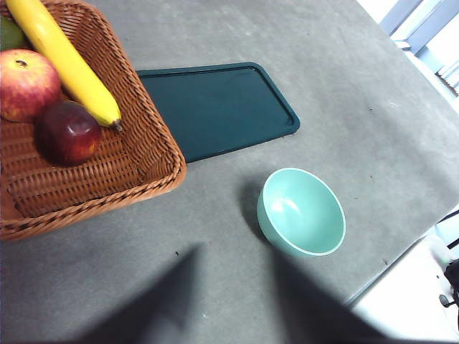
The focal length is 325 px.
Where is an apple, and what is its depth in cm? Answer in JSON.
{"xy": [25, 82], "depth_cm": 31.9}
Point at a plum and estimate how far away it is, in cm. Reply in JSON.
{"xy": [68, 132], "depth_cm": 31.6}
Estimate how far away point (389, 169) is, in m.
0.62
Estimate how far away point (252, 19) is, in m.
0.71
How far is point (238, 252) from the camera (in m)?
0.40
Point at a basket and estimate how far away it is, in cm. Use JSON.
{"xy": [108, 165], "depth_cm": 38.0}
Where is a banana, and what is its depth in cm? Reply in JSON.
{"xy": [68, 60], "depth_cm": 37.8}
